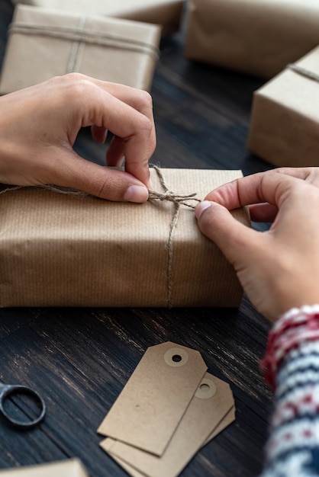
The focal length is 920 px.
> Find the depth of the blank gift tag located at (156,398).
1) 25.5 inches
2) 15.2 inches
1) 25.5 inches
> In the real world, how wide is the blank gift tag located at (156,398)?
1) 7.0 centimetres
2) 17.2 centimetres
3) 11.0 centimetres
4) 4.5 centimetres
4) 4.5 centimetres
